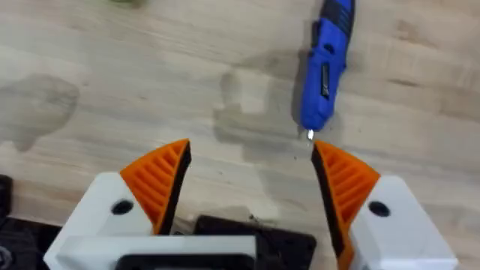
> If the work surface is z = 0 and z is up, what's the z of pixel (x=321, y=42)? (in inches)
1.4 in.
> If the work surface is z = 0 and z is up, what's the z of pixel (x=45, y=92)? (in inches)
0.0 in.
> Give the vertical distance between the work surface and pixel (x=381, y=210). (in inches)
12.9 in.
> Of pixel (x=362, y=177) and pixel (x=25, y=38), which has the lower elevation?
Pixel (x=25, y=38).
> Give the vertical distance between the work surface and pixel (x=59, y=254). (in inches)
13.7 in.
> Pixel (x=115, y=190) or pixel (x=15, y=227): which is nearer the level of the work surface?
Pixel (x=15, y=227).
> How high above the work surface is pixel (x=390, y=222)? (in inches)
13.2 in.
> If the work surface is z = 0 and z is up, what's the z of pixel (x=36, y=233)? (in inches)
0.8 in.
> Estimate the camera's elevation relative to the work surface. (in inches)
16.3 in.
